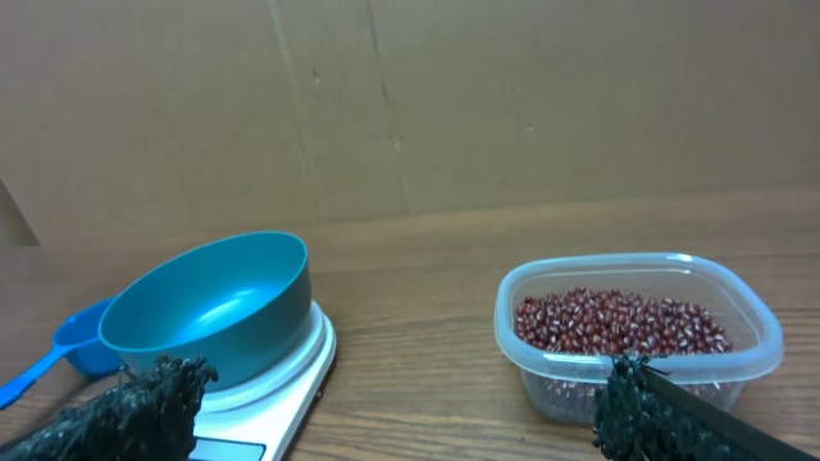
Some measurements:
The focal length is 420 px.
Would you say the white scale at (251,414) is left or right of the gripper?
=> My answer: left.
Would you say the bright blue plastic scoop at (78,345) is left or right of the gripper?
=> My answer: left.
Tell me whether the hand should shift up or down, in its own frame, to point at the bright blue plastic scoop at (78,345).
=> Move the gripper down.
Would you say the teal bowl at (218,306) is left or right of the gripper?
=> My answer: left.
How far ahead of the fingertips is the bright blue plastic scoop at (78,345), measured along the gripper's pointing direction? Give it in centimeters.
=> Approximately 23.7 cm.
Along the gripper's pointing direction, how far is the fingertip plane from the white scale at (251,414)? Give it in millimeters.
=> Approximately 151 mm.
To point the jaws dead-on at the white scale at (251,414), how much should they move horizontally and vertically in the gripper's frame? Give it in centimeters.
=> It's 11.7 cm left and 18.4 cm down in the gripper's frame.
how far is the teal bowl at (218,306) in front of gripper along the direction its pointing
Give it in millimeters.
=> Approx. 268 mm.
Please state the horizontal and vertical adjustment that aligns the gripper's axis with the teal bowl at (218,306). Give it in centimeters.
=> Aligning the claw with the teal bowl at (218,306) in the tool frame takes 18.8 cm left and 17.0 cm down.
